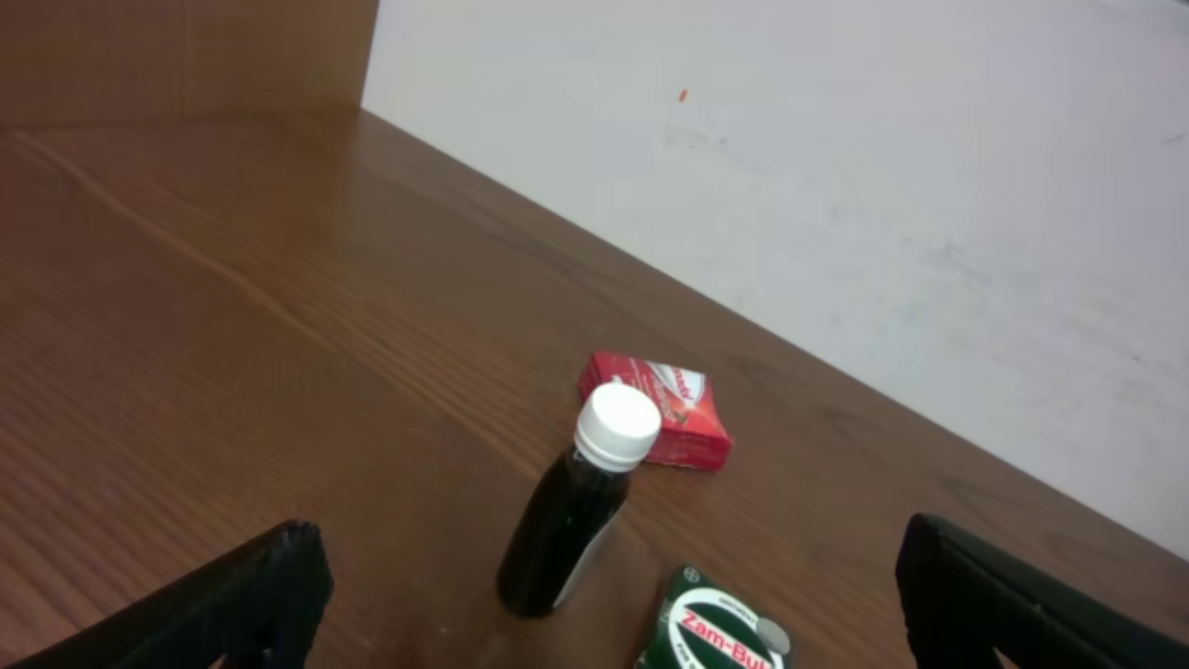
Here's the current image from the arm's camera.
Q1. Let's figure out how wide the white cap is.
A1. 2.9 cm

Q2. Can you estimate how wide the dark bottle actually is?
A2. 3.1 cm

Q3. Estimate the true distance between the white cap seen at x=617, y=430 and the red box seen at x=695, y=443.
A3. 16.9 cm

